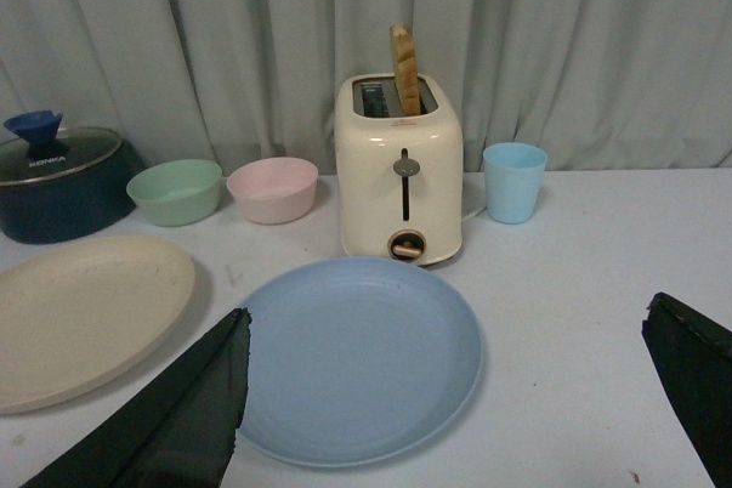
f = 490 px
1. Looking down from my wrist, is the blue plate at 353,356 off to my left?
Yes.
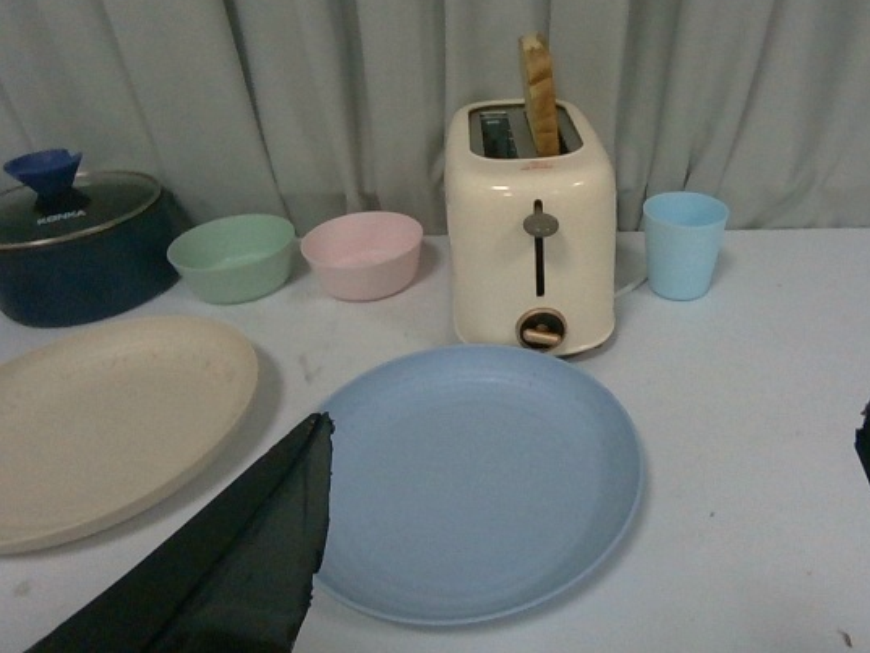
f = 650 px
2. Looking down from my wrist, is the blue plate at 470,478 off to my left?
Yes.
